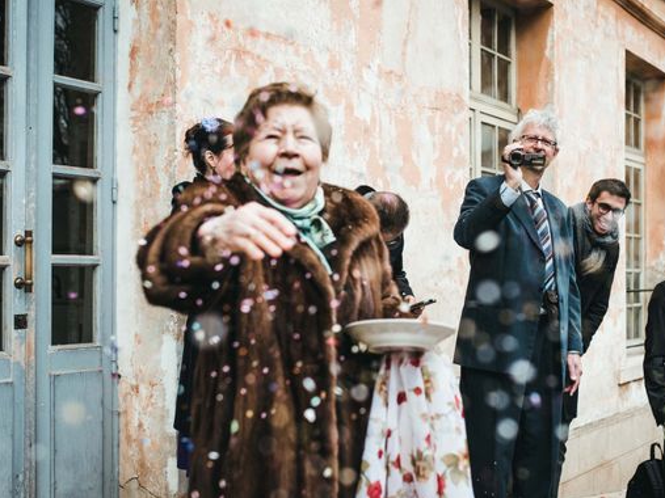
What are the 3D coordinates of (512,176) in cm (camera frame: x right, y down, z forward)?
(85, -35, 403)

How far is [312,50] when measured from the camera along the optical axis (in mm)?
4911

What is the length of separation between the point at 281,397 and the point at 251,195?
0.58 metres

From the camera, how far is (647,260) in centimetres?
979

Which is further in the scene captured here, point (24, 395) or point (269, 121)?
point (24, 395)

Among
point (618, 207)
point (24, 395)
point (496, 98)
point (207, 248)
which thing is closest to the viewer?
point (207, 248)

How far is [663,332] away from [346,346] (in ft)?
8.57

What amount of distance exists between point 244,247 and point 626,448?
23.3 feet

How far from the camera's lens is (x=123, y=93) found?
4268 millimetres

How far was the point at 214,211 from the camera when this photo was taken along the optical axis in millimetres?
2364

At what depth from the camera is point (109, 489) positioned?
4153mm

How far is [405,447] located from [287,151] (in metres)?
0.95

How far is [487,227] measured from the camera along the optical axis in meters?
4.15

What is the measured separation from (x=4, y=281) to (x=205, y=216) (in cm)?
183

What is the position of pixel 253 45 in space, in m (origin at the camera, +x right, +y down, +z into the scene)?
(-0.41, -1.07, 4.50)

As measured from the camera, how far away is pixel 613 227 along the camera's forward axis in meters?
4.86

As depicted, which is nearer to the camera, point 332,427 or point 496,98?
point 332,427

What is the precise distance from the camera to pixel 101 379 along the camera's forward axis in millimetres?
4150

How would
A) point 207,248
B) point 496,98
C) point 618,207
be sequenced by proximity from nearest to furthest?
point 207,248 < point 618,207 < point 496,98

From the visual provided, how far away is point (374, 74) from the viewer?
539 cm

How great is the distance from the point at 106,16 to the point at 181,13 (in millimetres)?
397

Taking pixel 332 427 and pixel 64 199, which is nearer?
pixel 332 427

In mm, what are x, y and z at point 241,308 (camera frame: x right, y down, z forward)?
(-249, 164, 2357)
